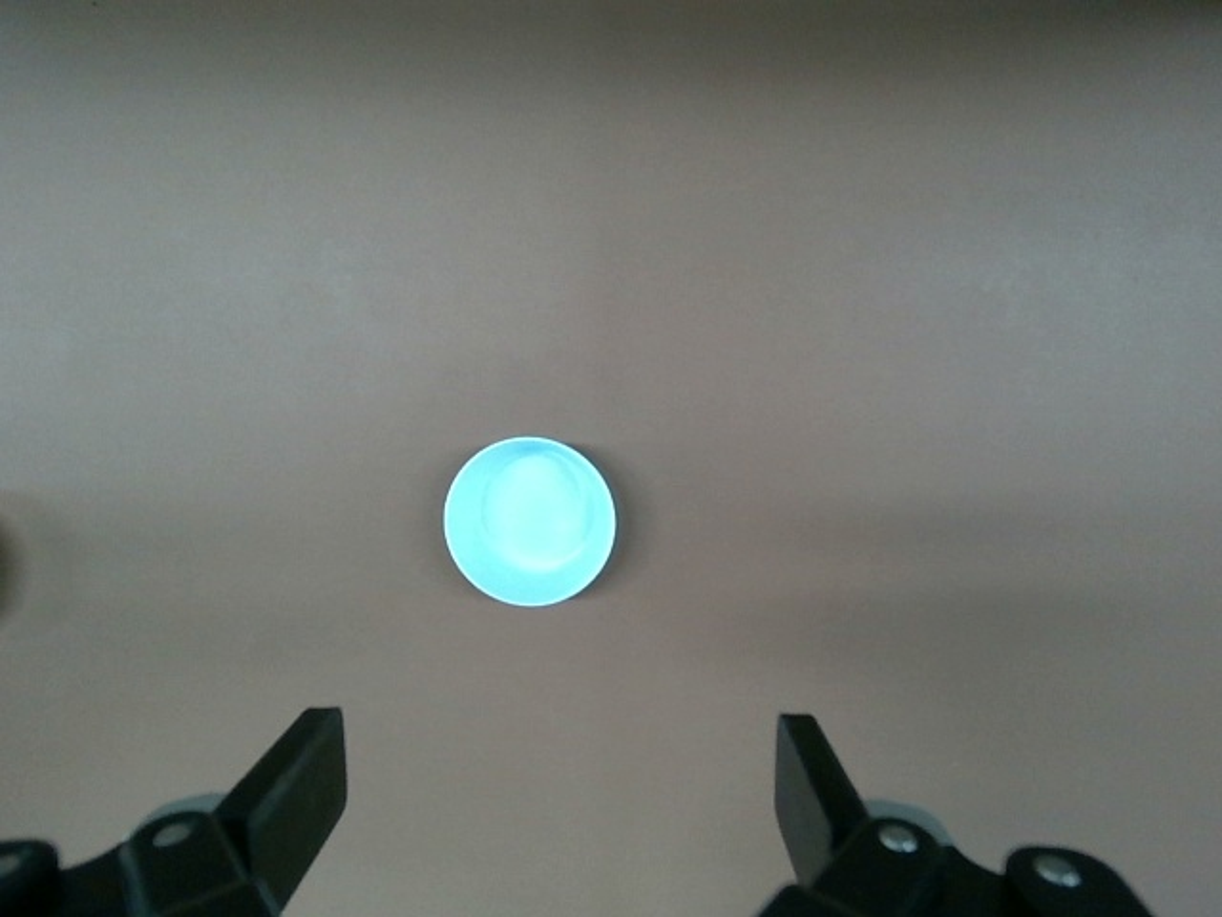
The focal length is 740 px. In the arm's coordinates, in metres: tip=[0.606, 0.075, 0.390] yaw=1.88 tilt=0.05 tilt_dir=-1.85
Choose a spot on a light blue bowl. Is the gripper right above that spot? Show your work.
Light blue bowl: at (527, 501)
Spot straight below the gripper: (617, 495)
Gap right in the picture ≈ -0.067 m
Gap up in the picture ≈ -0.004 m
Picture right, in the arm's axes = (cos(yaw), sin(yaw)) = (cos(1.88), sin(1.88)) = (-0.304, 0.953)
Picture up, in the arm's axes = (-sin(yaw), cos(yaw)) = (-0.953, -0.304)
Move = gap right × picture right + gap up × picture up = -0.067 × (-0.304, 0.953) + (-0.004) × (-0.953, -0.304) = (0.024, -0.063) m
Goal = tip + move = (0.606, 0.075) + (0.024, -0.063) = (0.630, 0.012) m
Distance to move = √(0.024² + (-0.063)²) = 0.067 m
Lined up (within 0.02 m)? 0.067 ≥ 0.02, so no
